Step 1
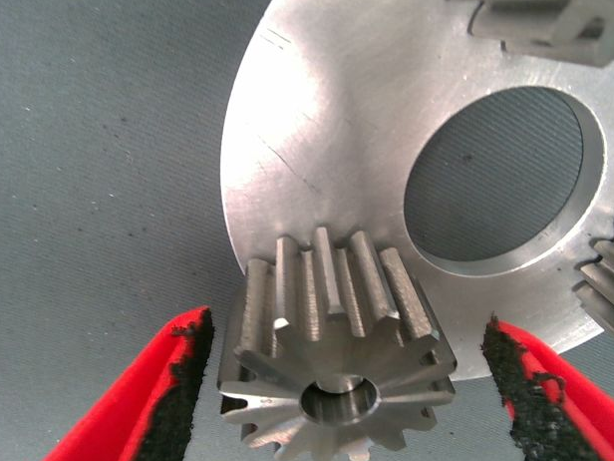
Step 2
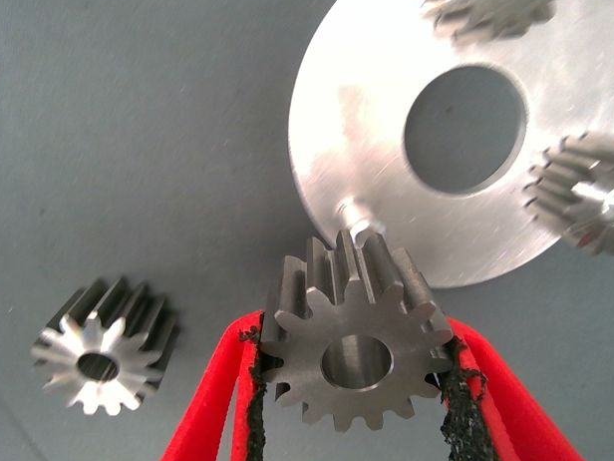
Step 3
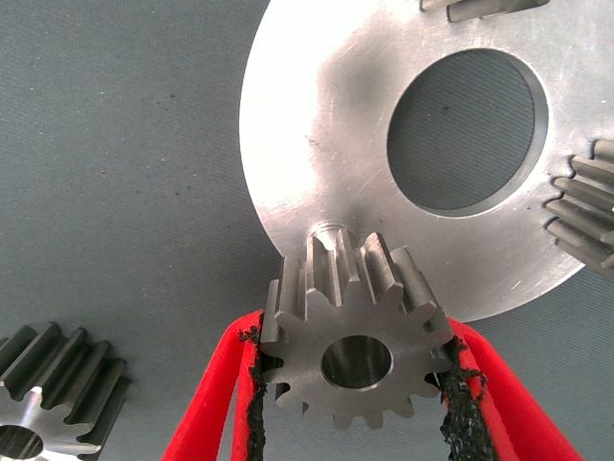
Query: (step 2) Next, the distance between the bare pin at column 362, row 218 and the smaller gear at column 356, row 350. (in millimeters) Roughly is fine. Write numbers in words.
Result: sixty-nine millimetres
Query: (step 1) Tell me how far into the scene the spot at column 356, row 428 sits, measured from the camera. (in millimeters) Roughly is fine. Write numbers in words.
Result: eighty-five millimetres
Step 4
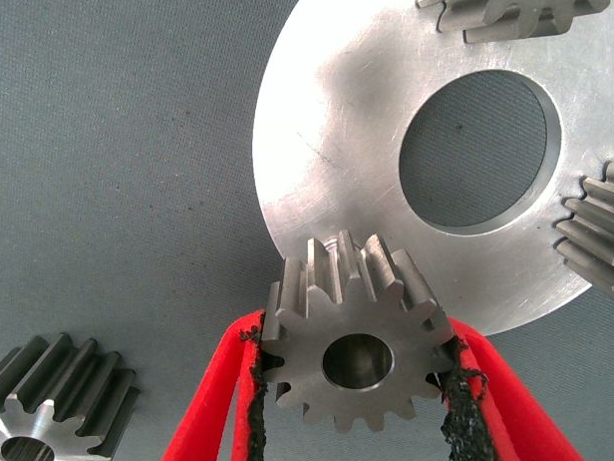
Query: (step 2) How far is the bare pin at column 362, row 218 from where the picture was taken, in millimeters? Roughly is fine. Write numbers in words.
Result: one hundred fifty millimetres
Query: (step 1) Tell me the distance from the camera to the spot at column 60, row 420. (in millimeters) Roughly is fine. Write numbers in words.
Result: one hundred thirty-six millimetres
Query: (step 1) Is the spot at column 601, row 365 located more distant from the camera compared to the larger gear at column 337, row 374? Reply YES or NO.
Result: YES
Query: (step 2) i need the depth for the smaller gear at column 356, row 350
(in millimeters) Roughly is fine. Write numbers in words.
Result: ninety-one millimetres
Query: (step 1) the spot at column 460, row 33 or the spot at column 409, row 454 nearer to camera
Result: the spot at column 460, row 33
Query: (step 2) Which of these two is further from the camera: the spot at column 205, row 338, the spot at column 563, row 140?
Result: the spot at column 205, row 338
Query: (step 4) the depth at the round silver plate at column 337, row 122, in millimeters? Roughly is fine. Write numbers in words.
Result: one hundred twelve millimetres
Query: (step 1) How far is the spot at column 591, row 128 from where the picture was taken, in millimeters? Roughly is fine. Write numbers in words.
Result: ninety-four millimetres
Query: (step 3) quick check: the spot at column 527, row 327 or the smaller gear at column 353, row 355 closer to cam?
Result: the smaller gear at column 353, row 355
